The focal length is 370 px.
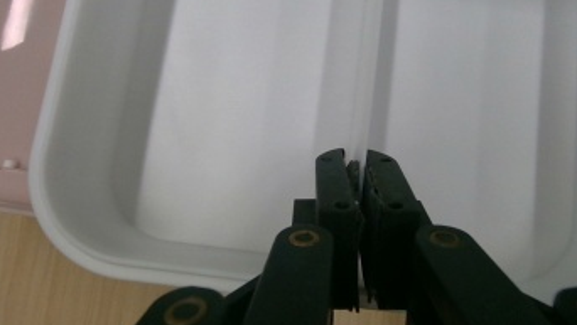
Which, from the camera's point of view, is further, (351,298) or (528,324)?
(351,298)

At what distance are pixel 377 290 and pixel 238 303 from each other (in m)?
0.03

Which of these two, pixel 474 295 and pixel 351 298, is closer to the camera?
pixel 474 295

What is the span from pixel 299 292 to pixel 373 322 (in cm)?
24.0

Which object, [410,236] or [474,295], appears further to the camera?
[410,236]

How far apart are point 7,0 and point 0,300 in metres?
0.24

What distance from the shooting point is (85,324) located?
0.999ft

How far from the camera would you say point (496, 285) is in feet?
0.19

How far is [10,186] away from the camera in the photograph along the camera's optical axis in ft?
0.92

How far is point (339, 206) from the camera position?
0.274 ft

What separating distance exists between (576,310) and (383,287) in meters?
0.04

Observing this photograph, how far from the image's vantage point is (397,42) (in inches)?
7.58

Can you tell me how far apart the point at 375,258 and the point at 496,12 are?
0.602 ft

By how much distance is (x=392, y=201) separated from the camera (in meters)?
0.08

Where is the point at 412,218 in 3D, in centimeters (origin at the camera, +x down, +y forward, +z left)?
(1.2, 7.8, -2.7)

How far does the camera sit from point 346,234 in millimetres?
80

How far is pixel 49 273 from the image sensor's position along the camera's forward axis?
1.032ft

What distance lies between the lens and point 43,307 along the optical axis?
31.2cm

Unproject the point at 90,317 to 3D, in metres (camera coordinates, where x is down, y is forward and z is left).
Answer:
(0.124, 0.304, 0.158)

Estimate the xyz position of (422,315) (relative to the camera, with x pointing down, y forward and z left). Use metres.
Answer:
(0.031, 0.072, -0.027)
